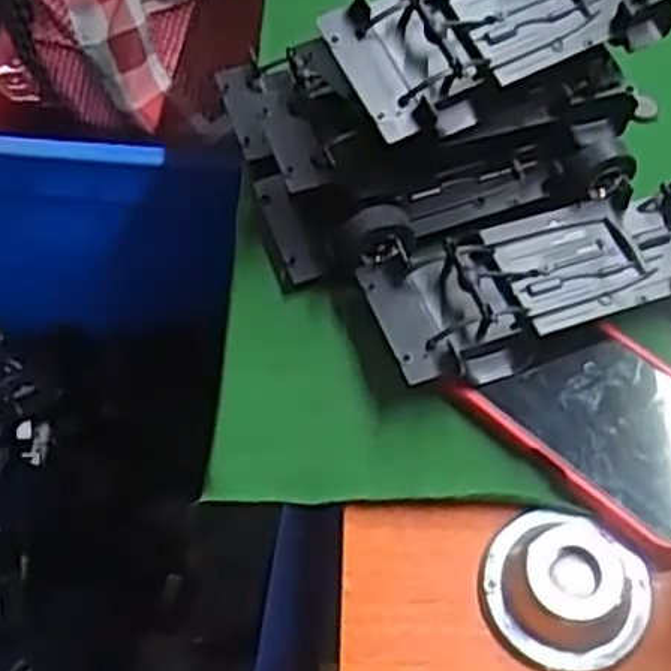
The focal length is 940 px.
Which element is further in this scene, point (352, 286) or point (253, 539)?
point (253, 539)

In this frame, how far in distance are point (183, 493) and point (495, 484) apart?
43.4 cm

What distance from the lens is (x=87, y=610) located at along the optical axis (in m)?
0.824

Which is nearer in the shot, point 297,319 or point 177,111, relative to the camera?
point 297,319

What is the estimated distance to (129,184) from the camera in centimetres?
79.7

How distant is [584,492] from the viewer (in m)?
0.414

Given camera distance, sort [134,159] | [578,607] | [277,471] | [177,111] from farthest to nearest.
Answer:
[177,111] → [134,159] → [277,471] → [578,607]

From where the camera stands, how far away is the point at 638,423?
16.95 inches

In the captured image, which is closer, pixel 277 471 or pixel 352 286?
pixel 277 471

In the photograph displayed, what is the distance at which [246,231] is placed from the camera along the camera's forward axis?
0.511m

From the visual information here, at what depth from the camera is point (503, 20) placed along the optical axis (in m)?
0.462

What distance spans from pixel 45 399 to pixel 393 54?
541 millimetres

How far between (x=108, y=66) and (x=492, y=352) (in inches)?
21.01

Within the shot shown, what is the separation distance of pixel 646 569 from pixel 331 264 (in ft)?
0.677

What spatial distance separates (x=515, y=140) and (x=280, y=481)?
221 millimetres

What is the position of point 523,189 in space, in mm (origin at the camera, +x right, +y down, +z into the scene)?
(101, -78, 499)

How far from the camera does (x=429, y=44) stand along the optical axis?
46.3cm

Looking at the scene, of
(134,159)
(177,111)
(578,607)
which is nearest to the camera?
(578,607)

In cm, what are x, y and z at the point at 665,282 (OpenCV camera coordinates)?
(16.4, -2.6, 45.9)

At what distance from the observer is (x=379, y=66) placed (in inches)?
18.02

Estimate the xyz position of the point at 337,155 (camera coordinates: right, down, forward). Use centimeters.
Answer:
(0.1, -8.9, 46.2)

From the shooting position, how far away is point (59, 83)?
0.862m

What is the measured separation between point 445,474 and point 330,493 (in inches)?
2.09
